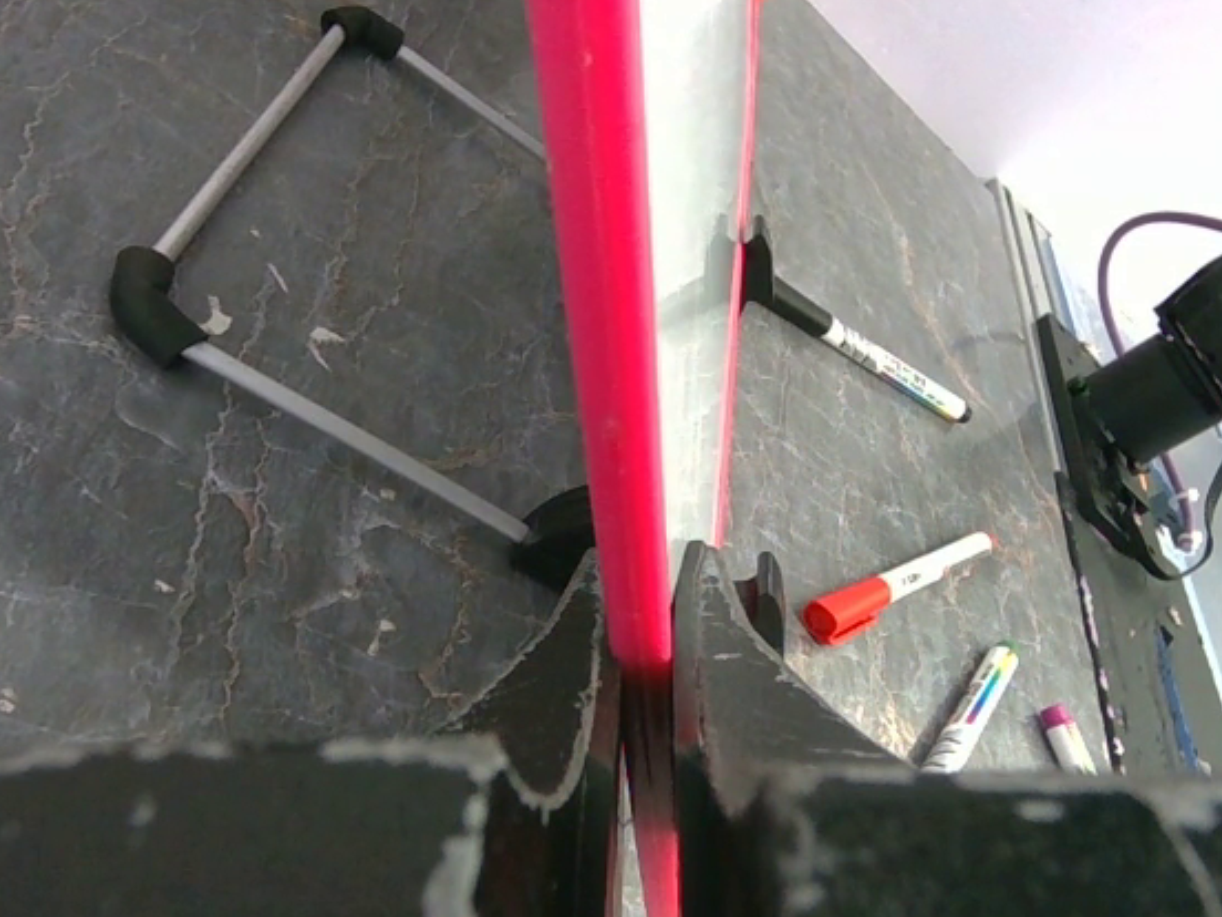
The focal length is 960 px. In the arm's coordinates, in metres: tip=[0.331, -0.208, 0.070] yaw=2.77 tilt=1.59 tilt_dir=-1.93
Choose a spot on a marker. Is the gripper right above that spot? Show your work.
Marker: at (990, 683)
Where the gripper would land: (446, 720)
Error right in the picture ≈ 0.197 m
Error up in the picture ≈ 0.069 m
Picture right, in the arm's axes = (cos(yaw), sin(yaw)) = (cos(2.77), sin(2.77)) = (-0.932, 0.363)
Picture up, in the arm's axes = (-sin(yaw), cos(yaw)) = (-0.363, -0.932)
Move = error right × picture right + error up × picture up = 0.197 × (-0.932, 0.363) + 0.069 × (-0.363, -0.932) = (-0.209, 0.007) m
Goal = tip + move = (0.331, -0.208) + (-0.209, 0.007) = (0.122, -0.201) m
Length of the move = √((-0.209)² + 0.007²) = 0.209 m
Lined up (within 0.02 m)? 0.209 ≥ 0.02, so no
